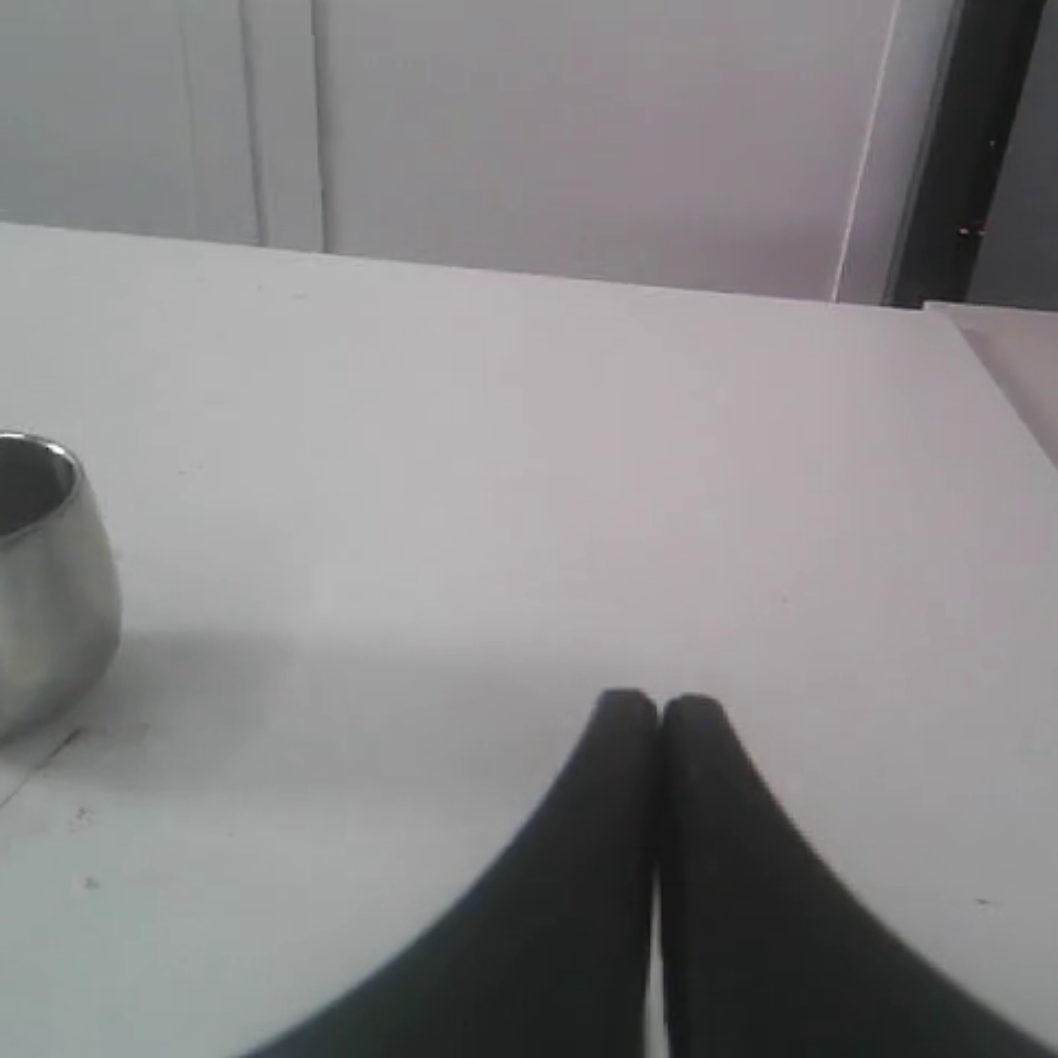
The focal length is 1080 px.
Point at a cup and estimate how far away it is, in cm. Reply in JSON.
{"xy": [25, 583], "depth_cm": 32.5}
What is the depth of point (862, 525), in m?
0.53
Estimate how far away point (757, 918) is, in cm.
7.3
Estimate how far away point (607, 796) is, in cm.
9.2
